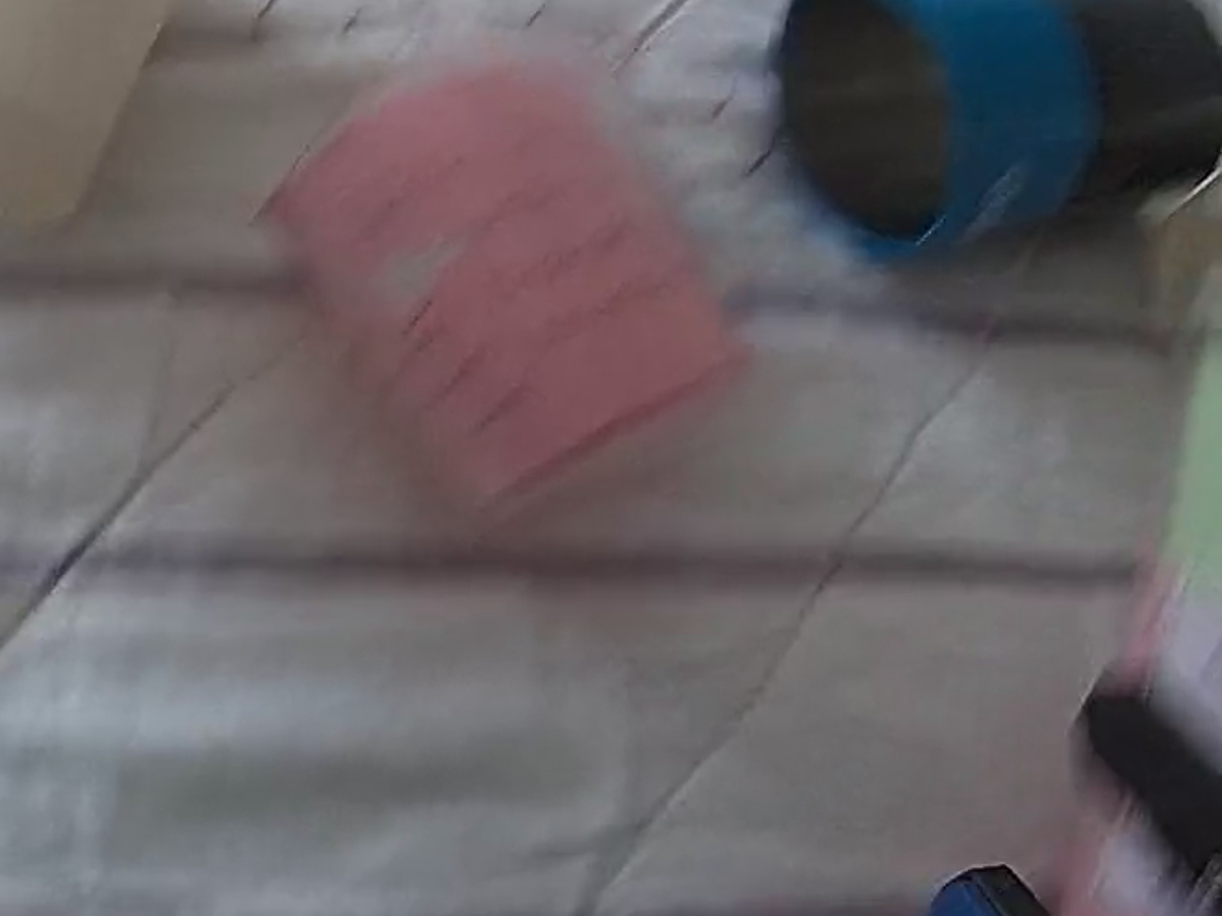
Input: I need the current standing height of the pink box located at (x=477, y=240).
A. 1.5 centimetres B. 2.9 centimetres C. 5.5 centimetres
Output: C. 5.5 centimetres
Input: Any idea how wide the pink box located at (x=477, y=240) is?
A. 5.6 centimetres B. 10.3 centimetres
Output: A. 5.6 centimetres
